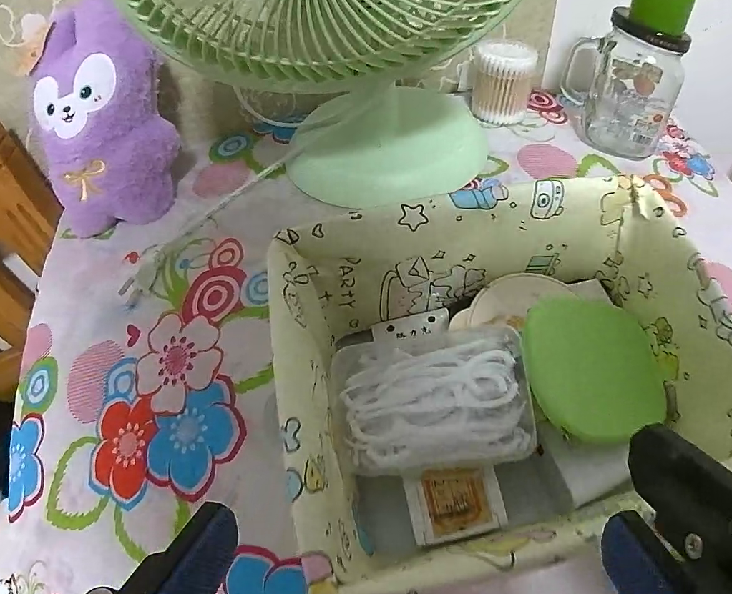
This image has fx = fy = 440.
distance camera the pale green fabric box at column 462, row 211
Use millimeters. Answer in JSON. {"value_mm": 194}
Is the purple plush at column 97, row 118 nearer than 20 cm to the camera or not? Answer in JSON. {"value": false}
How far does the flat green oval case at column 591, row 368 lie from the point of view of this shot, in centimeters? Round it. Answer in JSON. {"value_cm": 18}
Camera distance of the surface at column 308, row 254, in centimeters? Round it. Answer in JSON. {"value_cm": 20}
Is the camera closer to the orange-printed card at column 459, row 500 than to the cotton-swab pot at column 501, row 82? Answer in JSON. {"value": true}
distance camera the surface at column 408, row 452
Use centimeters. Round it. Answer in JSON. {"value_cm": 18}
